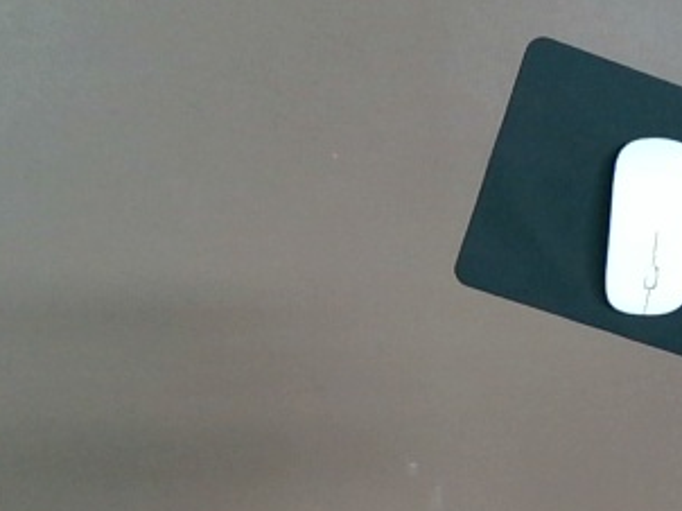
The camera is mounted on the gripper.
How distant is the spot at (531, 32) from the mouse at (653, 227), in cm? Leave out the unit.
14.3

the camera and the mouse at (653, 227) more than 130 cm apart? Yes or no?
no

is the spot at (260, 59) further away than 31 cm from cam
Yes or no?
yes

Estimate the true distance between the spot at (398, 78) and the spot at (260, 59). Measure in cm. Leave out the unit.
8.5

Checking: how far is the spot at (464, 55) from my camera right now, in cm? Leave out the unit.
55.2

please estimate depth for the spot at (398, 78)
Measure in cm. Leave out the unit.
55.9

